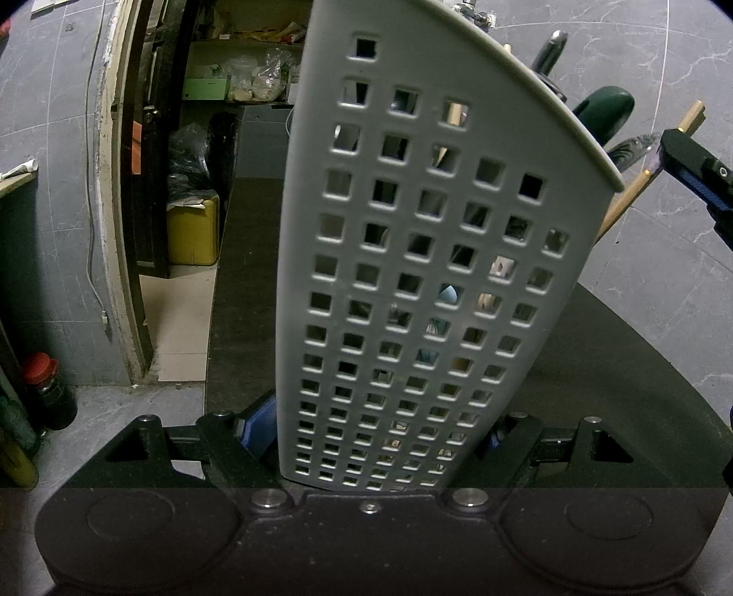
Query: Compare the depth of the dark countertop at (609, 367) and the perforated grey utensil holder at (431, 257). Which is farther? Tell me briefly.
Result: the dark countertop
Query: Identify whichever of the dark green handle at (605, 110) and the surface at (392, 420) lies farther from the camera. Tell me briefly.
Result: the surface at (392, 420)
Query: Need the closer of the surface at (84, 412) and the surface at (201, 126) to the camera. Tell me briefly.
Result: Going with the surface at (84, 412).
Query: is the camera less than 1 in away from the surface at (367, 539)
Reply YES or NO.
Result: NO
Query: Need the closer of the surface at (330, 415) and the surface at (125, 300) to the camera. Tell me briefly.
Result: Pretty sure it's the surface at (330, 415).
